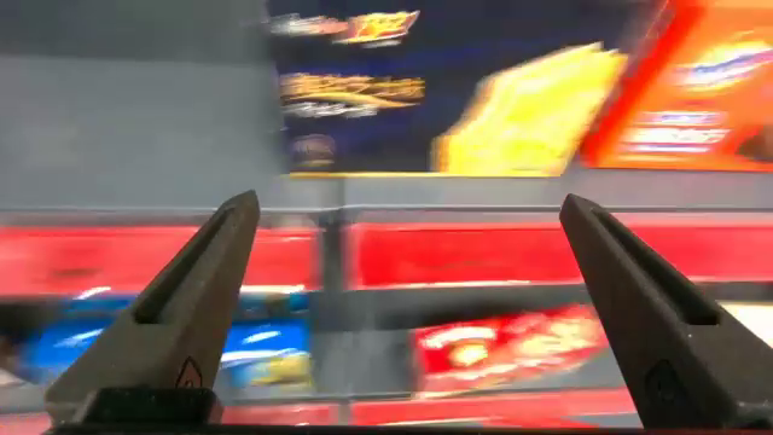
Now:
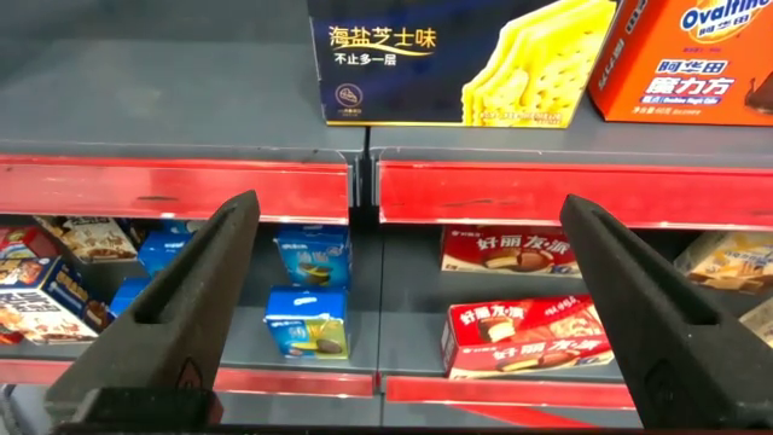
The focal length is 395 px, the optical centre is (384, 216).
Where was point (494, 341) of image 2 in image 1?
[464, 365]
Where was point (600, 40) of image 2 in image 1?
[600, 93]
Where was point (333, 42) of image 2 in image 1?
[302, 90]
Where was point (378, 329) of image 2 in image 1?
[344, 350]
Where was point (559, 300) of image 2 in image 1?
[530, 317]
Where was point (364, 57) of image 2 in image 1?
[338, 106]
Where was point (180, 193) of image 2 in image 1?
[110, 265]
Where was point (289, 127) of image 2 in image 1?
[244, 179]
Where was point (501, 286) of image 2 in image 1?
[468, 298]
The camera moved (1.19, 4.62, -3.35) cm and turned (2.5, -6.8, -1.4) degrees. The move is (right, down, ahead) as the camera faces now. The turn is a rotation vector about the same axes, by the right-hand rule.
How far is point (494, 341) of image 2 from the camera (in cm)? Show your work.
Match in image 1: (464, 365)
Lens distortion: small
Without the rotation = (464, 365) rotated by (-2.5, 6.8, 1.4) degrees = (512, 393)
Parallax in y = 393 - 341 = 52 px
Pixels from centre = 393 - 216 = 177 px
Depth = (focal length * move down - pixels from centre * move ahead) / parallax = (395 * 4.62 - 177 * (-3.35)) / 52 = (1824.9 - (-592.95)) / 52 = 2417.85 / 52 = 46.5 cm
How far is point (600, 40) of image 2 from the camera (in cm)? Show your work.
Match in image 1: (600, 93)
Lens distortion: small
Without the rotation = (600, 93) rotated by (-2.5, 6.8, 1.4) degrees = (665, 109)
Parallax in y = 109 - 40 = 69 px
Pixels from centre = 109 - 216 = -107 px
Depth = (focal length * move down - pixels from centre * move ahead) / parallax = (395 * 4.62 - (-107) * (-3.35)) / 69 = (1824.9 - 358.45) / 69 = 1466.45 / 69 = 21.3 cm
